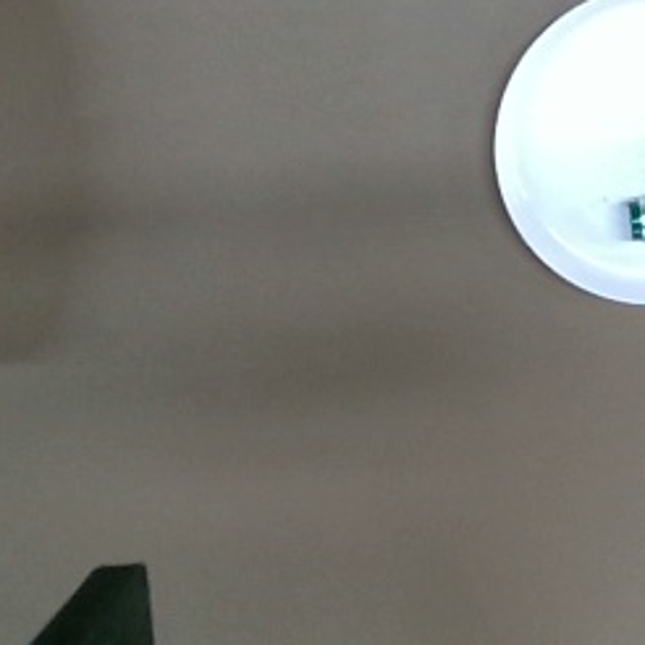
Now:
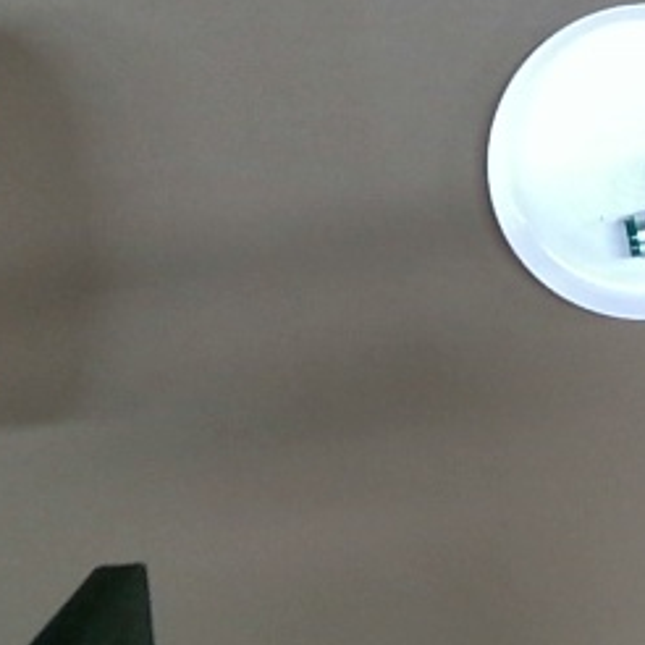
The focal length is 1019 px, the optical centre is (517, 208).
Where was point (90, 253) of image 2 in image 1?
[80, 190]
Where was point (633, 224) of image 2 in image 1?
[637, 207]
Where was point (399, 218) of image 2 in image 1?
[400, 181]
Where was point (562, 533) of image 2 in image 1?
[537, 512]
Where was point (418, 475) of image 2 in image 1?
[396, 443]
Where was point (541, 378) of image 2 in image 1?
[530, 355]
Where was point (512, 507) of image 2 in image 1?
[489, 482]
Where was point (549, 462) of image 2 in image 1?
[530, 440]
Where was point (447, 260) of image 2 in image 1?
[445, 228]
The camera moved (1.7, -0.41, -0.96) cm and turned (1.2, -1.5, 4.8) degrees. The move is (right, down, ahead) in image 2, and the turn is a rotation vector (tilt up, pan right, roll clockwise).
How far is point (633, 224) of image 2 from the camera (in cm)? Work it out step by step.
Same point in image 1: (637, 207)
Lens distortion: small
With the camera's turn undone = (637, 207) rotated by (-1.2, 1.5, -4.8) degrees = (665, 217)
Disparity in x = 665 - 633 = 32 px
Pixels from centre = 665 - 517 = 148 px
Depth = (focal length · move right - pixels from centre · move ahead) / disparity = (1019 · 1.7 - 148 · (-0.96)) / 32 = (1732.3 - (-142.08)) / 32 = 1874.38 / 32 = 58.6 cm
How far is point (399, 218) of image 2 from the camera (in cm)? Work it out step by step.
Same point in image 1: (400, 181)
Lens distortion: small
With the camera's turn undone = (400, 181) rotated by (-1.2, 1.5, -4.8) degrees = (426, 211)
Disparity in x = 426 - 399 = 27 px
Pixels from centre = 426 - 517 = -91 px
Depth = (focal length · move right - pixels from centre · move ahead) / disparity = (1019 · 1.7 - (-91) · (-0.96)) / 27 = (1732.3 - 87.36) / 27 = 1644.94 / 27 = 60.9 cm
